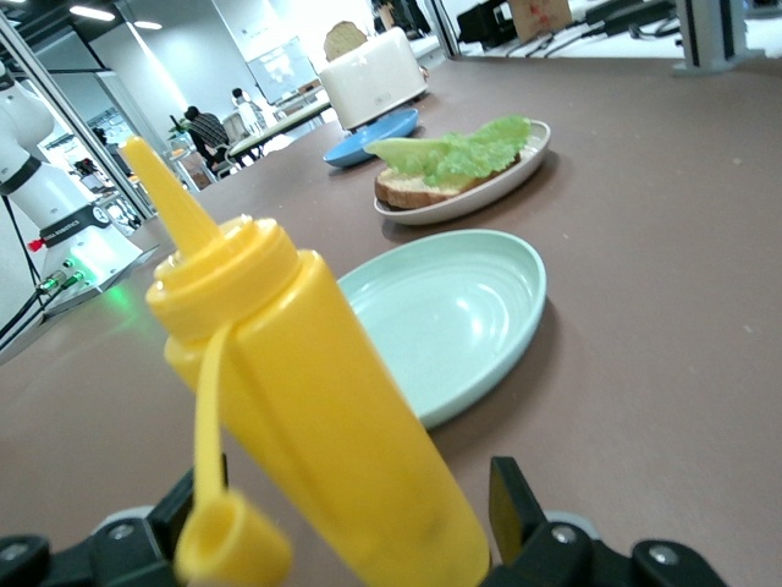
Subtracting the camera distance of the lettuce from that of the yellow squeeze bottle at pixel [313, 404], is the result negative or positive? Negative
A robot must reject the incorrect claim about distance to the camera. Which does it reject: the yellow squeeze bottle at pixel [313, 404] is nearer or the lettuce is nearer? The lettuce is nearer
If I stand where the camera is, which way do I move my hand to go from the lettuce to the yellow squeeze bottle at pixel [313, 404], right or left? Left
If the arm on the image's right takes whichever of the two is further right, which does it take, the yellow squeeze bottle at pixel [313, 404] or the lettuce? The lettuce
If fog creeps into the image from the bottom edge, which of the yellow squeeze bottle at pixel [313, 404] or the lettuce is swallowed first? The yellow squeeze bottle
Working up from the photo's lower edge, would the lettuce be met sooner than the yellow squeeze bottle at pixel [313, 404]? No
